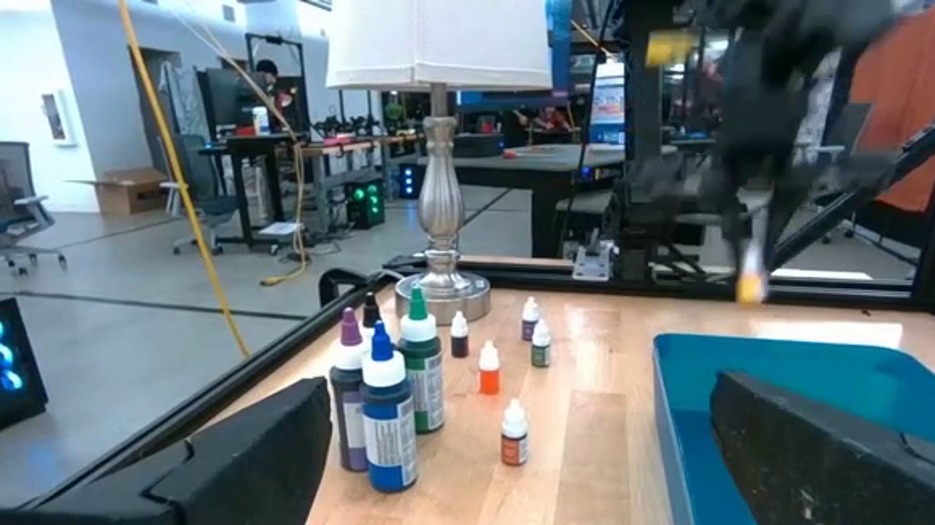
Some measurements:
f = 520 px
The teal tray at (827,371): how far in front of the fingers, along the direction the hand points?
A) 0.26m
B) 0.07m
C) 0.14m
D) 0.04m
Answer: A)
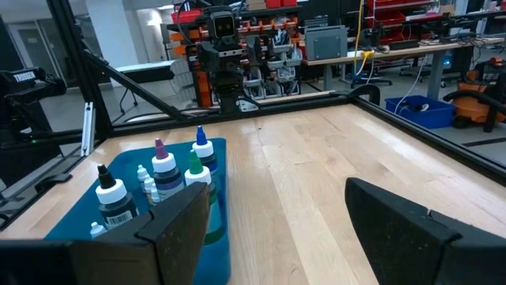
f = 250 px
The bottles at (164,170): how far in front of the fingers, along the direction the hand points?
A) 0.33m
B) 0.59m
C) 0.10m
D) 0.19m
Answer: D)
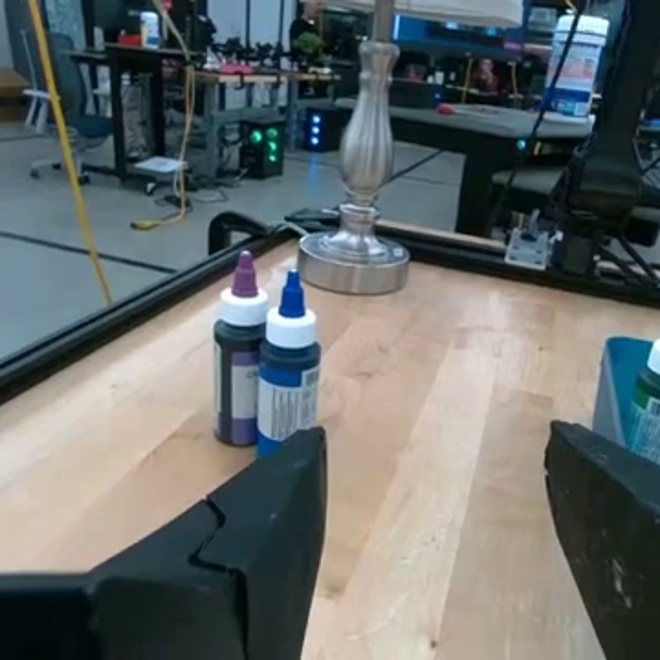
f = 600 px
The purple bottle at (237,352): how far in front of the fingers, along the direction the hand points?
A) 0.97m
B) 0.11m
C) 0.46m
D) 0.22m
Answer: D)
